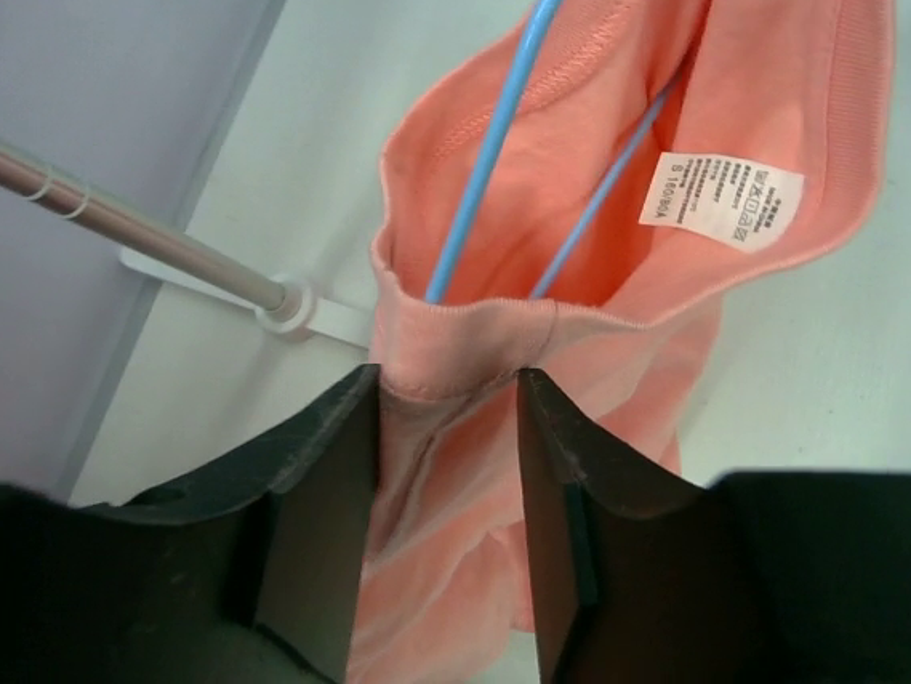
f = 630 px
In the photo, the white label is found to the right of the gripper.
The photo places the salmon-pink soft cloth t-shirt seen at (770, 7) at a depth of 0.17 m.
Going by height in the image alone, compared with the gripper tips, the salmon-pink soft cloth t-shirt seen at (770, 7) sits higher.
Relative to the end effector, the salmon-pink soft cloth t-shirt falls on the right.
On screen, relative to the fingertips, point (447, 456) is lower.
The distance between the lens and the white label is 0.18 m.
